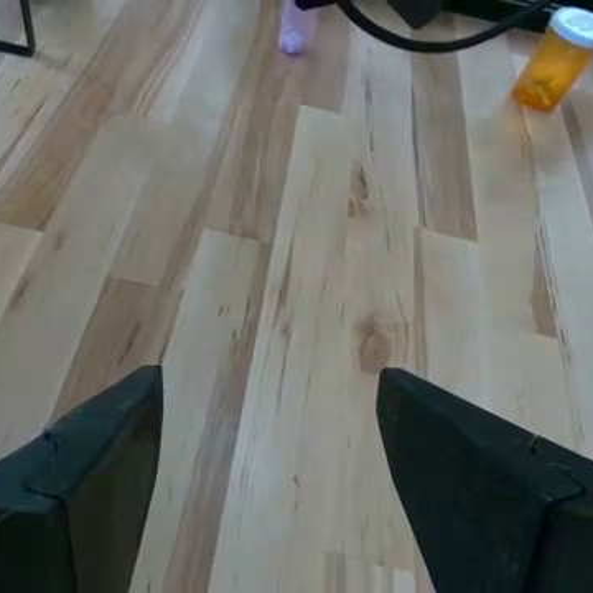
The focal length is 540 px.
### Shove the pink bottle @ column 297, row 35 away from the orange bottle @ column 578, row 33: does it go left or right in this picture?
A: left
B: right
A

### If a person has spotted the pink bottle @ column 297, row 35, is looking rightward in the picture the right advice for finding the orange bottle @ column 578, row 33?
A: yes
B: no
A

